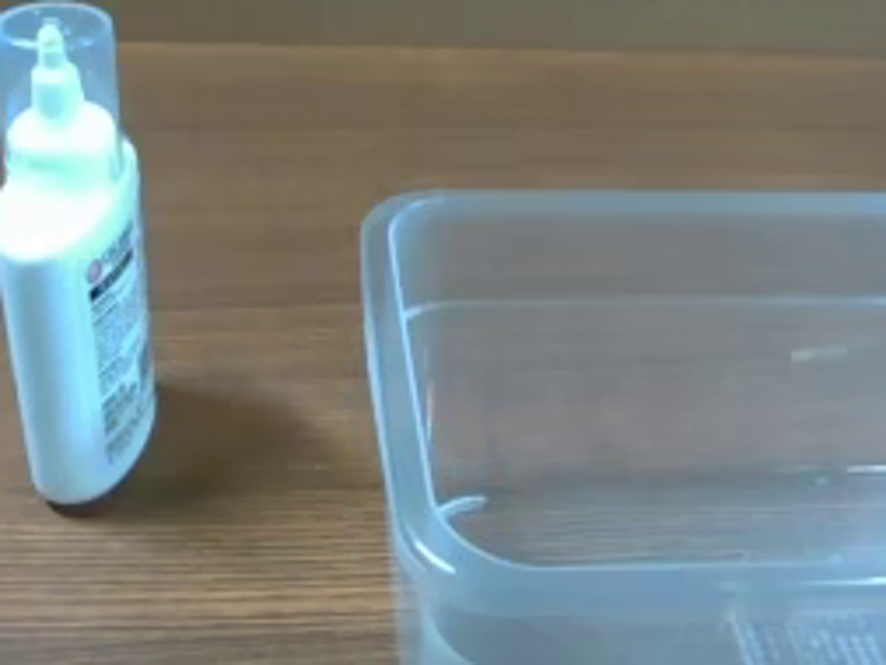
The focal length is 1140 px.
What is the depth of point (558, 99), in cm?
58.5
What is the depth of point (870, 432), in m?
0.350
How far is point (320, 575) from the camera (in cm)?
31.4
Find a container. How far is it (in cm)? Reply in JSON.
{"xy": [737, 393], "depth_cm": 33.7}
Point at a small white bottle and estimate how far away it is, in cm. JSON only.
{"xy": [68, 204], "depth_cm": 28.6}
